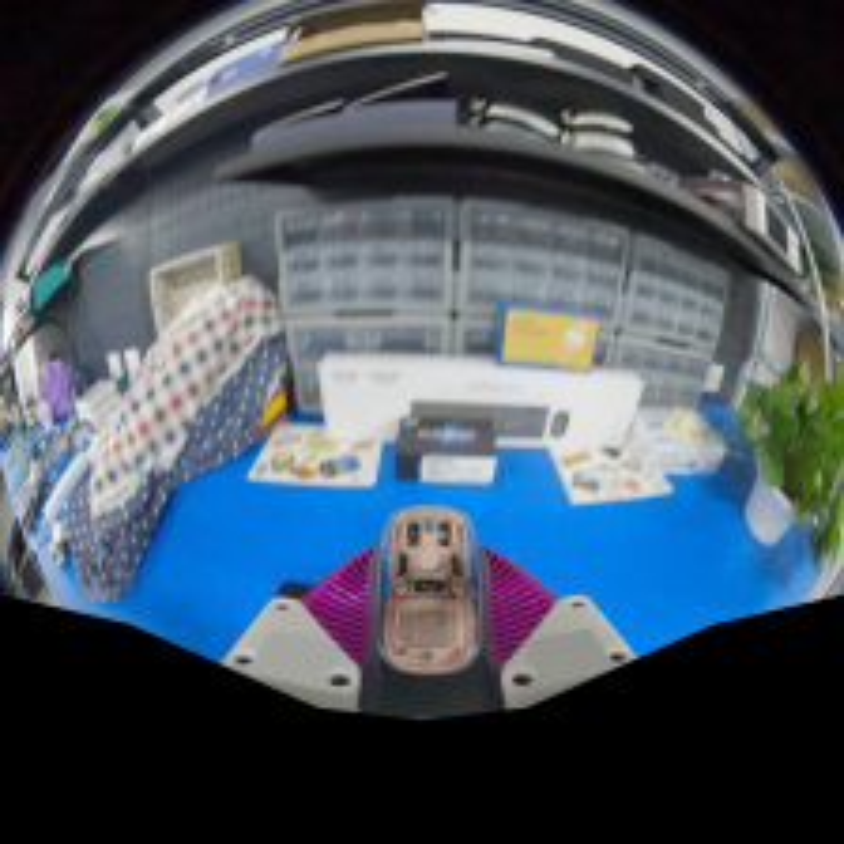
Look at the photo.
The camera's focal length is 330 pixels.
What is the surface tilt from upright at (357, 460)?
89°
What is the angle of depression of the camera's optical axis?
33°
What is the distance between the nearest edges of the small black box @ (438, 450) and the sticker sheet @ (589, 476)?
0.11 m
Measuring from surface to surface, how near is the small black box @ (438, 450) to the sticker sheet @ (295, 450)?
0.04 m
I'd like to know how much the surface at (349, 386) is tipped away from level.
87°
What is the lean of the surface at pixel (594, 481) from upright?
89°
